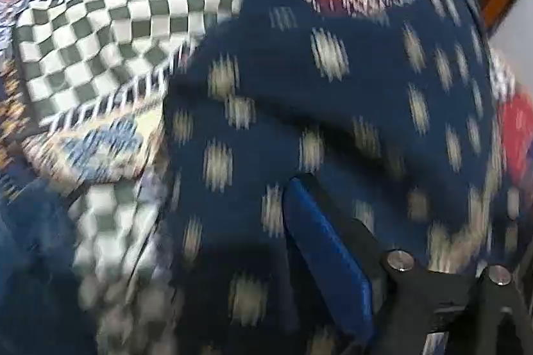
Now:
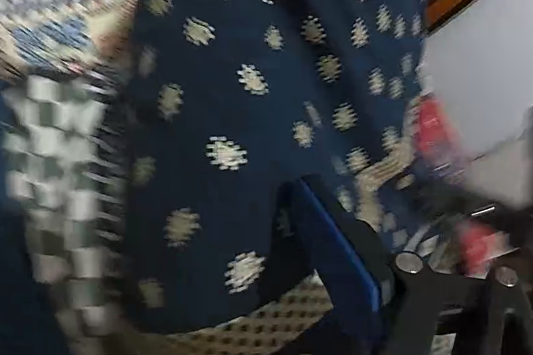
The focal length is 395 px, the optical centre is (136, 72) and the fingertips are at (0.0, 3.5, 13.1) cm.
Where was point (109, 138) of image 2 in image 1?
[162, 230]
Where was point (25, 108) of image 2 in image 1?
[85, 219]
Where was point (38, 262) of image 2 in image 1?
out of view
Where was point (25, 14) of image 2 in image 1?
[75, 124]
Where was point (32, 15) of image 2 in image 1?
[81, 124]
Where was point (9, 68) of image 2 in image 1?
[65, 183]
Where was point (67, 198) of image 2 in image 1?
[132, 301]
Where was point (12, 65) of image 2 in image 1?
[67, 180]
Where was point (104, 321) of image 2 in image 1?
out of view
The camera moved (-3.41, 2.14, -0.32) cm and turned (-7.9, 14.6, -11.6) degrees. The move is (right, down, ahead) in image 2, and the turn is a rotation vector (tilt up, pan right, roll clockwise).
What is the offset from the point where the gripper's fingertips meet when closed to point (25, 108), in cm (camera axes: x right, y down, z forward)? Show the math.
Match in image 1: (85, 219)
Lens distortion: small
Corrected for the turn = (85, 219) rotated by (7.9, -14.6, 11.6) degrees = (-43, 145)
Disparity in x = -43 - 25 = -68 px
Pixels from centre = -43 - 136 = -179 px
Depth = (focal length × move right - pixels from centre × move ahead) / disparity = (395 × (-3.41) - (-179) × (-0.32)) / (-68) = (-1346.95 - 57.28) / (-68) = -1404.23 / (-68) = 20.7 cm
Right of the camera ≈ -6.0 cm
Down from the camera ≈ 2.0 cm
Offset = (right, down, depth) - fingertips = (-6.0, 2.0, 20.7) - (0.0, 3.5, 13.1) = (-6.0, -1.5, 7.6) cm
Would closing now pinch that exact spot? no
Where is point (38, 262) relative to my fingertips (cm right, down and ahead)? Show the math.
Match in image 1: out of view, so can't triangulate
Depth ≈ 15.4 cm
Right of the camera ≈ -4.3 cm
Down from the camera ≈ 8.3 cm
Offset = (right, down, depth) - fingertips = (-4.3, 8.3, 15.4) - (0.0, 3.5, 13.1) = (-4.3, 4.8, 2.3) cm
Would closing now pinch that exact spot? no
